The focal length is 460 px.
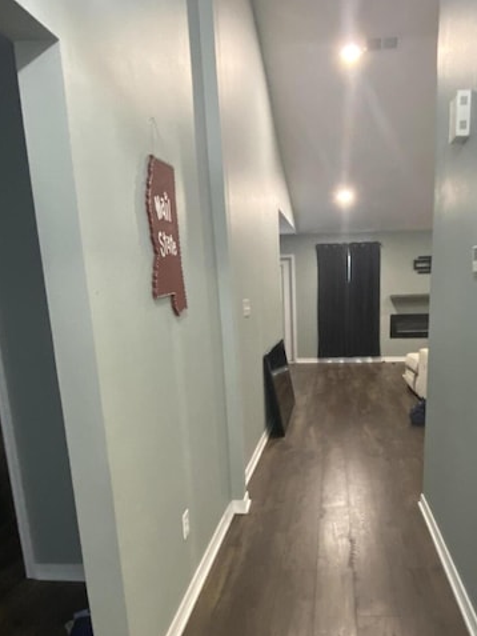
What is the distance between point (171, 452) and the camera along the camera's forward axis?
1864 millimetres

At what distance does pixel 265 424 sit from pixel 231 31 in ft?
9.49

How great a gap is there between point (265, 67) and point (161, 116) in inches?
128

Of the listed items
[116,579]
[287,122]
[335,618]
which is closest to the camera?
[116,579]

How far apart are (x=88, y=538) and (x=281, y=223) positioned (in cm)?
595

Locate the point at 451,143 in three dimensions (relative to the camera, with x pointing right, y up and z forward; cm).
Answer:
(98, 78, 211)

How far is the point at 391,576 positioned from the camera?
1.96 meters

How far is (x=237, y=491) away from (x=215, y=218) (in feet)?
5.33

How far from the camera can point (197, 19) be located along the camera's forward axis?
2.65m

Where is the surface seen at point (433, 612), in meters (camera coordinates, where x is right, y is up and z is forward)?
(0.83, -1.26, 1.69)

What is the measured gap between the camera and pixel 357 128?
220 inches

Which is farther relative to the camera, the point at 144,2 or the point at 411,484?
the point at 411,484

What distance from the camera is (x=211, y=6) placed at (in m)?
2.68

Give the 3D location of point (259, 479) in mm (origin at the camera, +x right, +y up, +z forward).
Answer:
(159, -1201, 3232)

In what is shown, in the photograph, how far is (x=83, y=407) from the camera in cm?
136

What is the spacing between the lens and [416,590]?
184 cm

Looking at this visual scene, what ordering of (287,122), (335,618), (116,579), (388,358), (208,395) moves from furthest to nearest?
(388,358) > (287,122) > (208,395) > (335,618) > (116,579)

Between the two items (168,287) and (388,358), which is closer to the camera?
(168,287)

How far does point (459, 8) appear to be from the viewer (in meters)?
2.08

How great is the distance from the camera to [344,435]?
13.3 feet

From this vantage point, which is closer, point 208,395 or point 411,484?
point 208,395

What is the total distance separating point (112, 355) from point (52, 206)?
42 centimetres

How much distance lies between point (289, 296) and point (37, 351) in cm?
633
